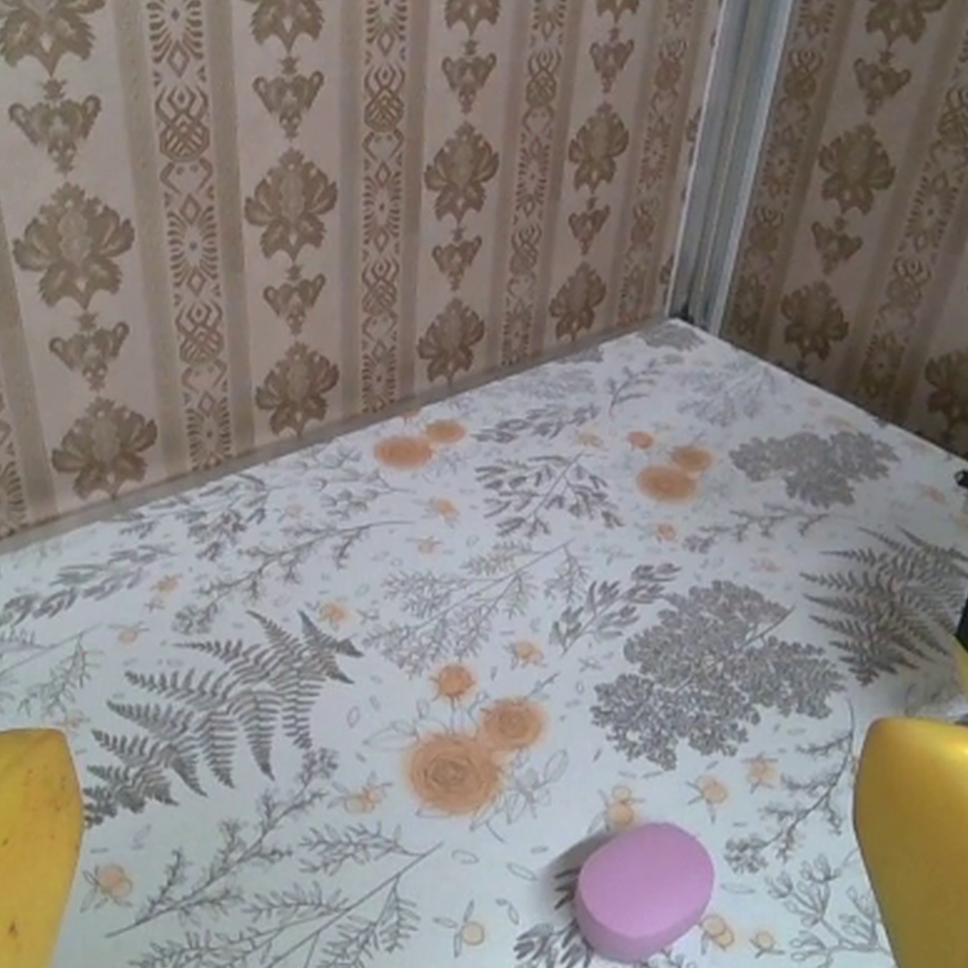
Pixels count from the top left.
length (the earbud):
2.5 inches
